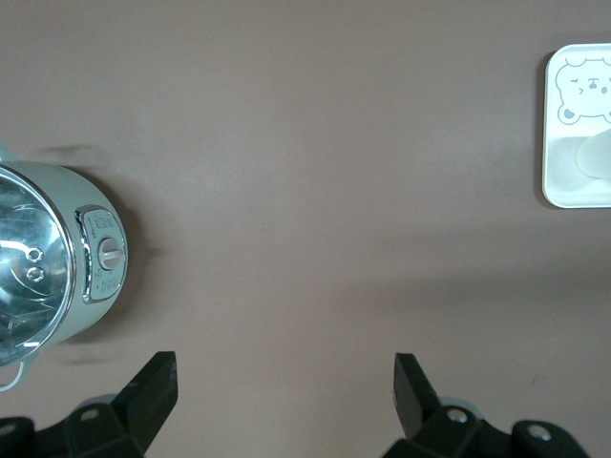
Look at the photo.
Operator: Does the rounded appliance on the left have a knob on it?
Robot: Yes, it has a knob on its control panel.
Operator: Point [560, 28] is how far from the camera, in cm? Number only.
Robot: 50.6
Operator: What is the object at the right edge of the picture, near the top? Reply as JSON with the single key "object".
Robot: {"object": "white tray with a bear drawing"}
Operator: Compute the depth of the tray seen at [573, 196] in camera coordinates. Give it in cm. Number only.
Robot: 51.8
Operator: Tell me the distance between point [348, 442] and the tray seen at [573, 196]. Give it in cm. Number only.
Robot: 48.7
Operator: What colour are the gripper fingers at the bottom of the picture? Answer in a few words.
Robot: Black
